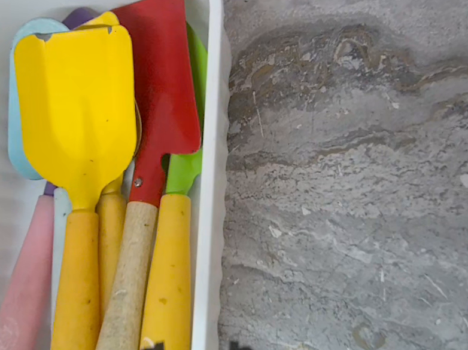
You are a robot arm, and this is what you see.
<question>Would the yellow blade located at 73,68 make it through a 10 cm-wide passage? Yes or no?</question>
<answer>Yes</answer>
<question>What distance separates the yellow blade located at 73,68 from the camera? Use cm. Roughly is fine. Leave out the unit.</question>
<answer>24</answer>
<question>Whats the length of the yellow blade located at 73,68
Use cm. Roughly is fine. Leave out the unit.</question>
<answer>10</answer>
